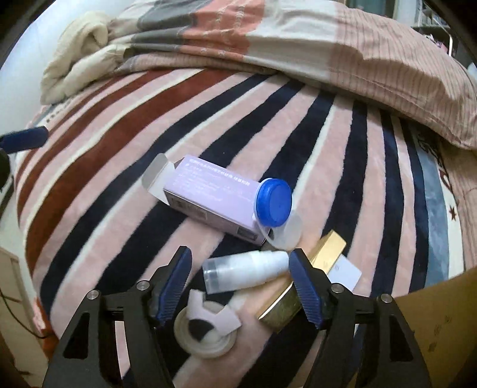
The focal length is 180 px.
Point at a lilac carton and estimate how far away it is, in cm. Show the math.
Location: (209, 196)
Opposite edges: (198, 220), (220, 166)
Apparent span = √((220 − 198)² + (220 − 166)²) = 58 px
Physical span ≈ 4.5 cm
Depth = focal length × physical span / apparent span = 180 × 4.5 / 58 = 14.0 cm
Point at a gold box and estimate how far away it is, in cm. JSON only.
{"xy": [283, 306], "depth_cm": 10.4}
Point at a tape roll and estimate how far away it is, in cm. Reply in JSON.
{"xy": [206, 331], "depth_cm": 10.5}
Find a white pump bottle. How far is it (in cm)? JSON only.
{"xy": [244, 271], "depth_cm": 11.4}
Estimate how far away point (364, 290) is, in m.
0.12
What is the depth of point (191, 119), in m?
0.22
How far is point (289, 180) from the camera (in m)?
0.17
